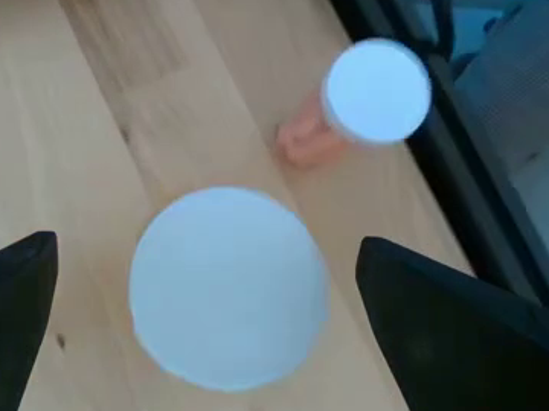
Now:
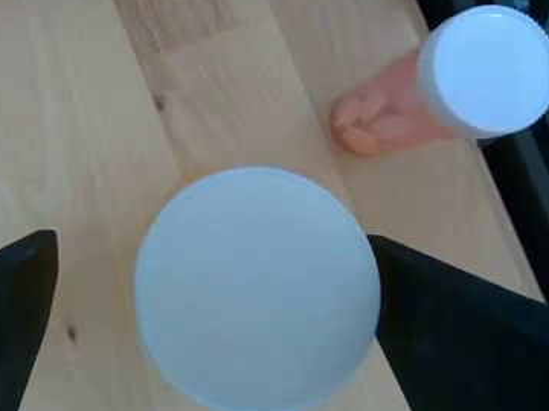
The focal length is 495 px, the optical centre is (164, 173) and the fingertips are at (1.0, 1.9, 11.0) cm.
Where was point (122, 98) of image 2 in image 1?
[94, 133]
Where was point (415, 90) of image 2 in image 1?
[321, 111]
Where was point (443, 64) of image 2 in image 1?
[336, 90]
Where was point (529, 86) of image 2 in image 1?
[406, 102]
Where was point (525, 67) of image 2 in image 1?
[402, 88]
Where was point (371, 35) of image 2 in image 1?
[306, 66]
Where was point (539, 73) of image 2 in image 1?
[414, 92]
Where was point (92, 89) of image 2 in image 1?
[67, 127]
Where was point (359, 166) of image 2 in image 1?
[305, 179]
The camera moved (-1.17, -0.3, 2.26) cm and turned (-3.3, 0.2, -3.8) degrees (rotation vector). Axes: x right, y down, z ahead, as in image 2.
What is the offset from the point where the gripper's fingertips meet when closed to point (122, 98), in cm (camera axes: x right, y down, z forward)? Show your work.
Match in image 1: (94, 133)
Lens distortion: small
Corrected for the turn = (94, 133) rotated by (3.3, -0.2, 3.8) degrees = (96, 99)
Disparity in x = 96 - 122 = -26 px
Pixels from centre = 96 - 164 = -68 px
Depth = (focal length · move right - pixels from centre · move ahead) / disparity = (495 · (-1.17) - (-68) · 2.26) / (-26) = (-579.15 - (-153.68)) / (-26) = -425.47 / (-26) = 16.4 cm
Right of the camera = (x - centre x) · depth / focal length = (122 - 164) · 16.4 / 495 = -1.4 cm
Down from the camera = (y - centre y) · depth / focal length = (98 - 173) · 16.4 / 495 = -2.5 cm
Offset = (right, down, depth) - fingertips = (-1.4, -2.5, 16.4) - (1.0, 1.9, 11.0) = (-2.4, -4.4, 5.4) cm
Would the fingertips close on that exact spot? no
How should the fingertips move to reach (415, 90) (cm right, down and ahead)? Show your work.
Match in image 1: (321, 111)
Lens distortion: small
Corrected for the turn = (321, 111) rotated by (3.3, -0.2, 3.8) degrees = (325, 93)
Disparity in x = 325 - 415 = -90 px
Pixels from centre = 325 - 164 = 161 px
Depth = (focal length · move right - pixels from centre · move ahead) / disparity = (495 · (-1.17) - 161 · 2.26) / (-90) = (-579.15 - 363.86) / (-90) = -943.01 / (-90) = 10.5 cm
Right of the camera = (x - centre x) · depth / focal length = (415 - 164) · 10.5 / 495 = 5.3 cm
Down from the camera = (y - centre y) · depth / focal length = (90 - 173) · 10.5 / 495 = -1.8 cm
Offset = (right, down, depth) - fingertips = (5.3, -1.8, 10.5) - (1.0, 1.9, 11.0) = (4.3, -3.7, -0.5) cm
Would the fingertips close on that exact spot? no
